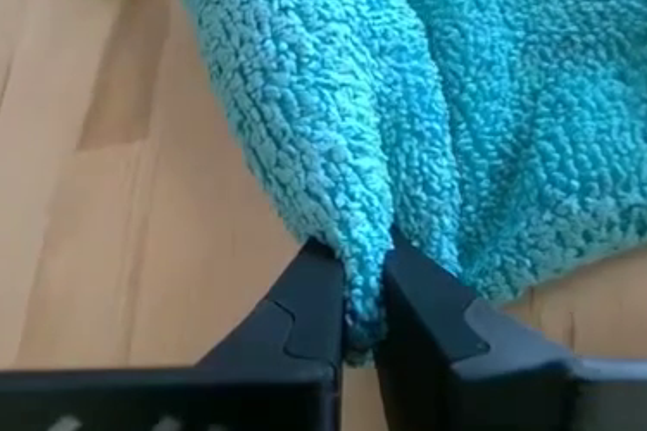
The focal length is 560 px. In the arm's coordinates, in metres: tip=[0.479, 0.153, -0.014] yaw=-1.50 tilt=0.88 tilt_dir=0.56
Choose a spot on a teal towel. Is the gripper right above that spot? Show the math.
Teal towel: at (352, 245)
Spot straight below the gripper: (351, 252)
Error right in the picture: about 0.008 m
Error up in the picture: about -0.004 m
Picture right, in the arm's axes = (cos(yaw), sin(yaw)) = (cos(-1.50), sin(-1.50)) = (0.071, -0.997)
Picture up, in the arm's axes = (-sin(yaw), cos(yaw)) = (0.997, 0.071)
Move = error right * picture right + error up * picture up = 0.008 * (0.071, -0.997) + (-0.004) * (0.997, 0.071) = (-0.003, -0.008) m
Target = tip + move = (0.479, 0.153) + (-0.003, -0.008) = (0.476, 0.145) m
Distance to move = sqrt((-0.003)^2 + (-0.008)^2) = 0.009 m
Lined up (within 0.02 m)? 0.009 < 0.02, so yes
